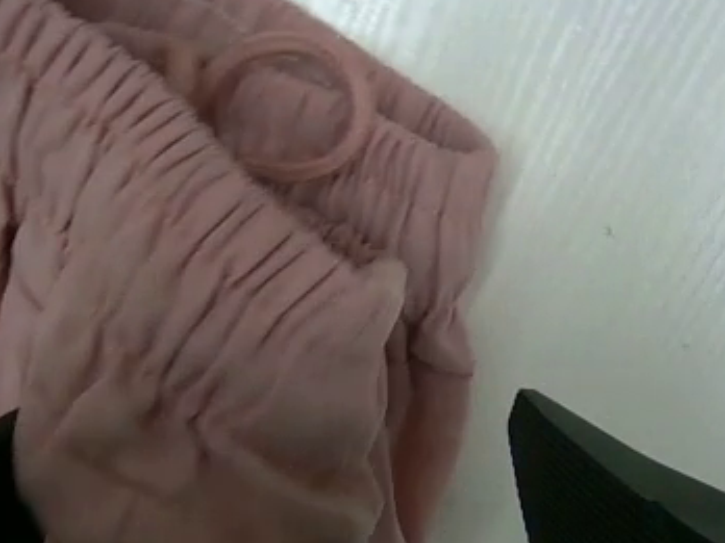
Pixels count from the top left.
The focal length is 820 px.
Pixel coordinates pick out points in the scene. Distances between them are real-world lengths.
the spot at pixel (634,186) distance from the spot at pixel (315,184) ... 0.065 m.
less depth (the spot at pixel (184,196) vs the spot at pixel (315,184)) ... The spot at pixel (184,196).
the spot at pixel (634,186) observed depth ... 0.171 m.
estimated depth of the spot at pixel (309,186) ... 0.167 m.
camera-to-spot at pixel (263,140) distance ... 0.168 m.
